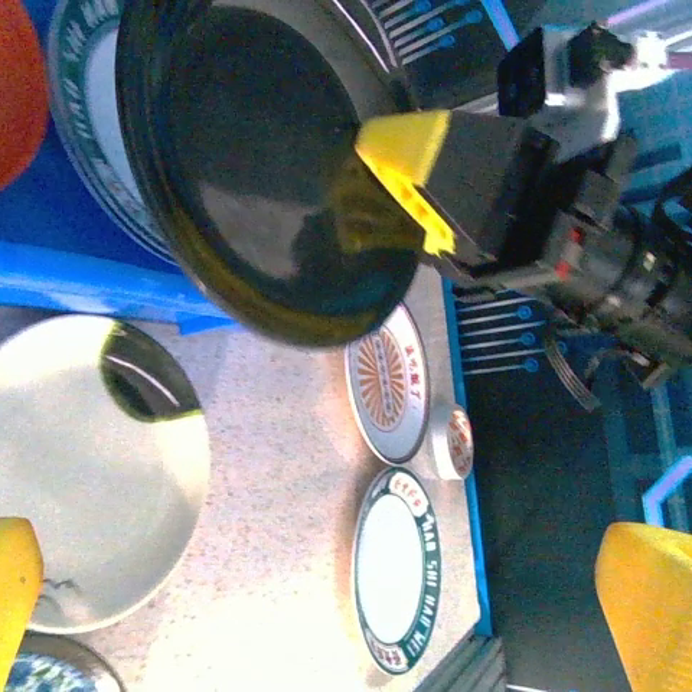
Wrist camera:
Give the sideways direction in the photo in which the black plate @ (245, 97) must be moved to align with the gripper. right
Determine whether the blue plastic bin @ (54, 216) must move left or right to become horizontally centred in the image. right
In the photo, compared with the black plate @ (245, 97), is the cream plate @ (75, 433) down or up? down
